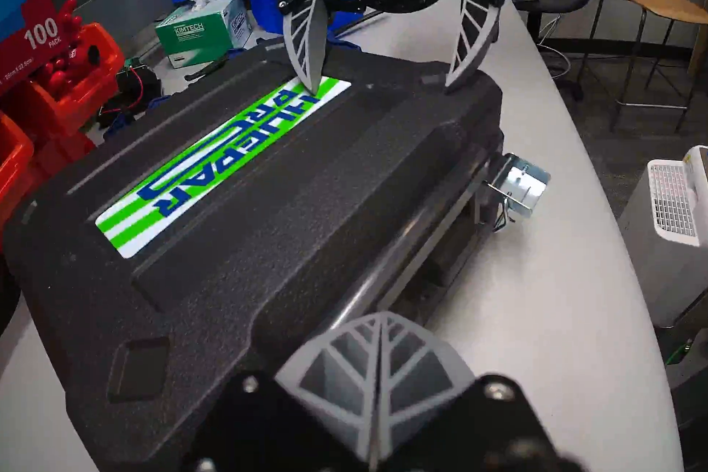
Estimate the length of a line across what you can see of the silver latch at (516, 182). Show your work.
True size ≈ 3.0 cm
Endpoints: (504, 206), (528, 162)
Apparent size = √((528 − 504)² + (206 − 162)²) = 50 px
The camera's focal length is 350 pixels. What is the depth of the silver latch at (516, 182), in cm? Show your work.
Distance from the camera = focal length × true size / apparent size = 350 × 3.0 / 50 = 21.0 cm
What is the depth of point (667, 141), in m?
1.574
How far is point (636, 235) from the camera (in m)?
0.979
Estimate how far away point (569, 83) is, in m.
1.866
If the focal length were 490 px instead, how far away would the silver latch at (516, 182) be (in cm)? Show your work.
Distance from the camera = focal length × true size / apparent size = 490 × 3.0 / 50 = 29.4 cm
